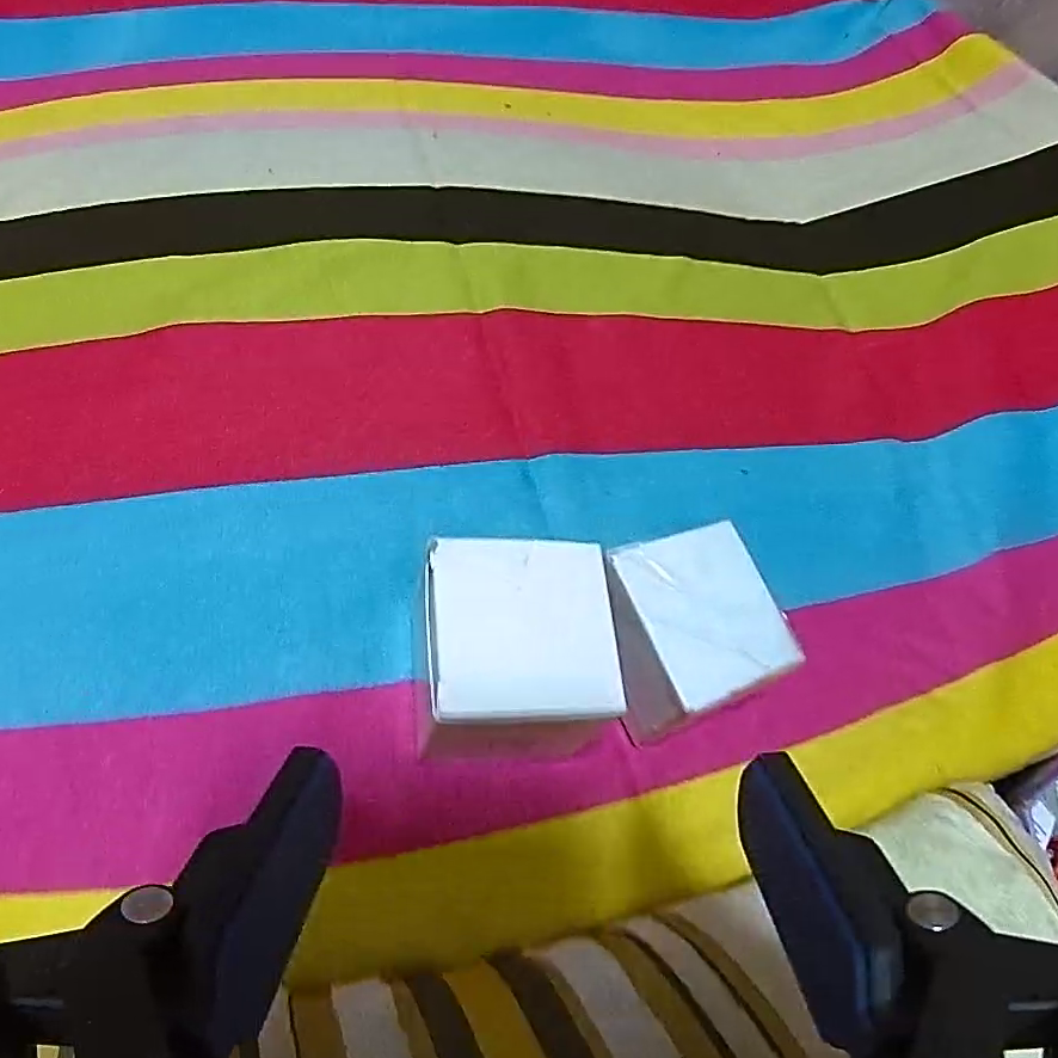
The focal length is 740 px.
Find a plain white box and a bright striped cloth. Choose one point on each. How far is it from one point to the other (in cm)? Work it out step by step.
Plain white box: at (699, 620), depth ≈ 17.1 cm
Bright striped cloth: at (102, 247), depth ≈ 22.5 cm
Difference in the image plane ≈ 24.4 cm
Depth difference = 22.5 - 17.1 = 5.4 cm
Distance = √(difference in the image plane² + depth difference²) = √(24.4² + 5.4²) = 25.0 cm
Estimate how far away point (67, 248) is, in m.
0.221
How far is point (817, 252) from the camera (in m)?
0.345
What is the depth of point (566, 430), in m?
0.236
